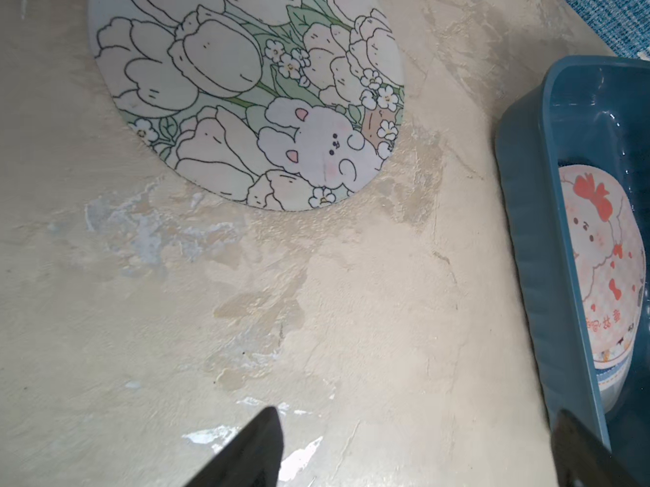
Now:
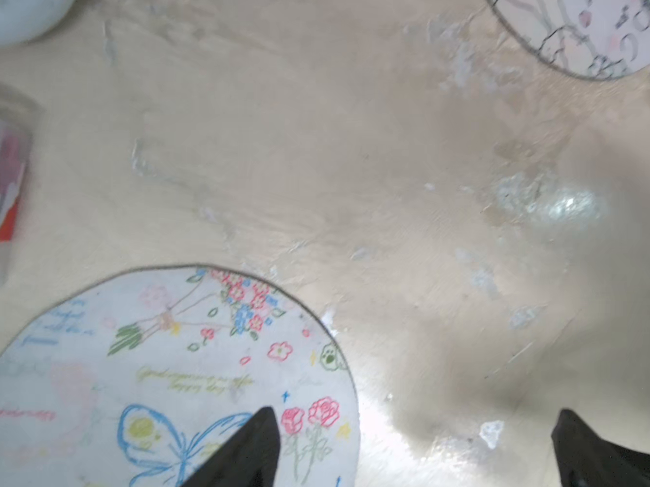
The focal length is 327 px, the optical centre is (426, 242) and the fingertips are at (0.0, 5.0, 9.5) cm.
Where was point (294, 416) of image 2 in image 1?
out of view
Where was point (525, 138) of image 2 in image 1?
[253, 288]
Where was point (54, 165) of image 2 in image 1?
out of view
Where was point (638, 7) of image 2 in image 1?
[348, 131]
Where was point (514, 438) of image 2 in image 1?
out of view
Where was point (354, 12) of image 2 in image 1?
out of view
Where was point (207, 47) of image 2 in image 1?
out of view
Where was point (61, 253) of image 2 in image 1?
out of view
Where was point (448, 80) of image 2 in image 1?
[133, 263]
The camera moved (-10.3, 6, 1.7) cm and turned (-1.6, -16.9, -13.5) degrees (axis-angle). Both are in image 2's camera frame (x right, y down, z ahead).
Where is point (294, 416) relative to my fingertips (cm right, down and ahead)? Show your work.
In image 1: out of view, so can't triangulate
Estimated depth ≈ 17.0 cm
Right of the camera ≈ -6.8 cm
Down from the camera ≈ 8.5 cm
Offset = (right, down, depth) - fingertips = (-6.8, 8.5, 17.0) - (0.0, 5.0, 9.5) = (-6.8, 3.5, 7.5) cm
Would the fingertips close on that exact spot? no
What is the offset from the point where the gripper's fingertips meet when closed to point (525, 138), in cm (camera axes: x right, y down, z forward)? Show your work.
In image 1: (253, 288)
Lens distortion: small
Corrected for the turn = (253, 288) rotated by (1.6, 16.9, 13.5) degrees = (358, 248)
Shift in x = 358 - 525 = -167 px
Pixels from centre = 358 - 426 = -68 px
Depth = (focal length * move right - pixels from centre * move ahead) / shift = (327 * (-10.3) - (-68) * 1.7) / (-167) = (-3368.1 - (-115.6)) / (-167) = -3252.5 / (-167) = 19.5 cm
Right of the camera ≈ 6.0 cm
Down from the camera ≈ -5.8 cm
Offset = (right, down, depth) - fingertips = (6.0, -5.8, 19.5) - (0.0, 5.0, 9.5) = (6.0, -10.8, 10.0) cm
Would the fingertips close on that exact spot? no
